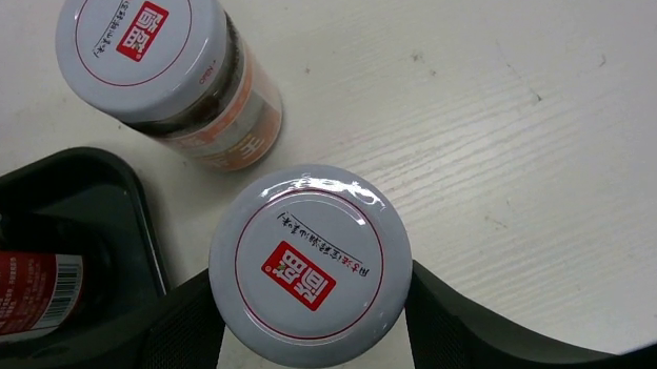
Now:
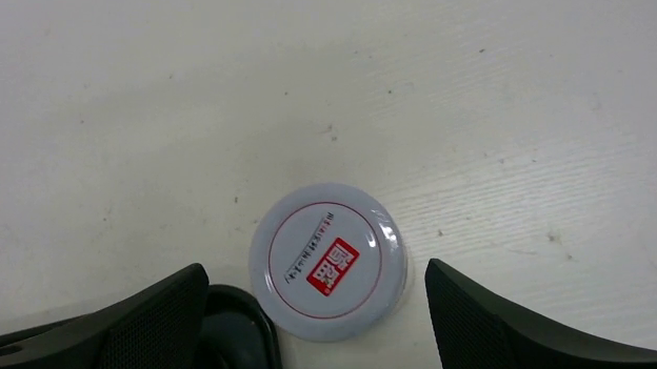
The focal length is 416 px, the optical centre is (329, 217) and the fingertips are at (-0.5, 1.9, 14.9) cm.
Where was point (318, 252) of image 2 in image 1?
[127, 20]
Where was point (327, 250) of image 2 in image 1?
[136, 16]
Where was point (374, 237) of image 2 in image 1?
out of view
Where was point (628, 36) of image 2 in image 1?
out of view
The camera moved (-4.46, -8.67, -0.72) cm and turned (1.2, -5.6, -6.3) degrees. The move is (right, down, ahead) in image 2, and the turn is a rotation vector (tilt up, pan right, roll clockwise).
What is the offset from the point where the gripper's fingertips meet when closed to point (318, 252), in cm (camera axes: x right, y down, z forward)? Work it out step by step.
In image 1: (127, 20)
Lens distortion: small
Without the rotation = (127, 20) rotated by (-1.2, 5.6, 6.3) degrees = (198, 20)
Parallax in y = 20 - 252 = -232 px
Pixels from centre = 20 - 217 = -197 px
Depth = (focal length * move down - pixels from centre * move ahead) / parallax = (416 * (-8.67) - (-197) * (-0.72)) / (-232) = (-3606.72 - 141.84) / (-232) = -3748.56 / (-232) = 16.2 cm
Right of the camera = (x - centre x) * depth / focal length = (318 - 329) * 16.2 / 416 = -0.4 cm
Down from the camera = (y - centre y) * depth / focal length = (252 - 217) * 16.2 / 416 = 1.4 cm
From the fingertips = (right, down, depth) - fingertips = (-0.4, 1.4, 16.2) - (-0.5, 1.9, 14.9) = (0.1, -0.5, 1.3) cm
Would the fingertips close on that exact spot? maybe
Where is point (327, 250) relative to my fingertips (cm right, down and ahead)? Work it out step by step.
In image 1: (136, 16)
Lens distortion: small
Without the rotation = (136, 16) rotated by (-1.2, 5.6, 6.3) degrees = (206, 17)
Parallax in y = 17 - 250 = -233 px
Pixels from centre = 17 - 217 = -200 px
Depth = (focal length * move down - pixels from centre * move ahead) / parallax = (416 * (-8.67) - (-200) * (-0.72)) / (-233) = (-3606.72 - 144) / (-233) = -3750.72 / (-233) = 16.1 cm
Right of the camera = (x - centre x) * depth / focal length = (327 - 329) * 16.1 / 416 = -0.1 cm
Down from the camera = (y - centre y) * depth / focal length = (250 - 217) * 16.1 / 416 = 1.3 cm
From the fingertips = (right, down, depth) - fingertips = (-0.1, 1.3, 16.1) - (-0.5, 1.9, 14.9) = (0.4, -0.6, 1.2) cm
Would the fingertips close on that exact spot? maybe
